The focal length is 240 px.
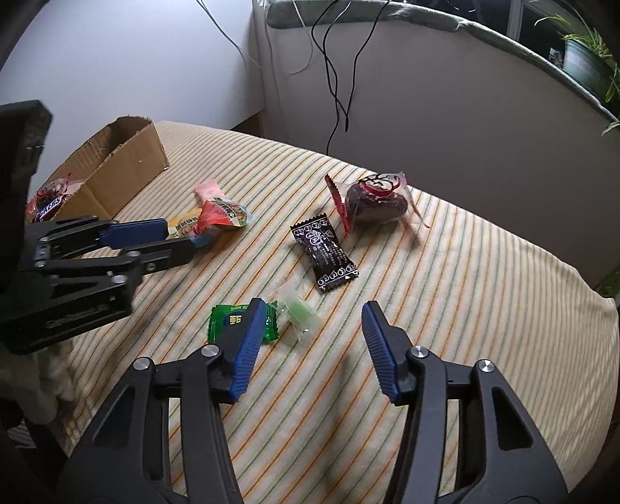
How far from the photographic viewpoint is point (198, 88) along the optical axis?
39.5cm

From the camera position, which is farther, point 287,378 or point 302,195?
point 302,195

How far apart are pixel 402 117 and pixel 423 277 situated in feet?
1.345

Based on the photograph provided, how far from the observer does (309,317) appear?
13.1cm

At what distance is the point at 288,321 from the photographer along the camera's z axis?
140mm

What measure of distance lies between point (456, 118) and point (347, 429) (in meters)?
0.502

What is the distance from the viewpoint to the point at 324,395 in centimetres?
11.4

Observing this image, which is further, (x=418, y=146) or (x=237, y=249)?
(x=418, y=146)

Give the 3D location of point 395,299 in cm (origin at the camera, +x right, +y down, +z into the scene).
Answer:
(5.3, 3.5, 14.4)

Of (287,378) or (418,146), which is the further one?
(418,146)

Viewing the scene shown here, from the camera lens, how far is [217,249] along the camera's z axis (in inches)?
6.73

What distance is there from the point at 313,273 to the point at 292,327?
0.039 meters

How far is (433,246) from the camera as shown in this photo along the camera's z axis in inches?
6.46

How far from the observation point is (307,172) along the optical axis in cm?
21.5

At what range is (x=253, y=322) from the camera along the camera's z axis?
9.3 centimetres

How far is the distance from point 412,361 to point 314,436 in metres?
0.078

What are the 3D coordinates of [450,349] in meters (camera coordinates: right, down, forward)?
(0.086, 0.066, 0.120)

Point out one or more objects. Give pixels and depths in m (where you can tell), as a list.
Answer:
- striped bedspread (484, 271): 0.147 m
- clear wrapper (298, 314)
- black packet (324, 252): 0.155 m
- green packet (225, 320)
- dark pastry (376, 202): 0.156 m
- cardboard box (128, 163): 0.186 m
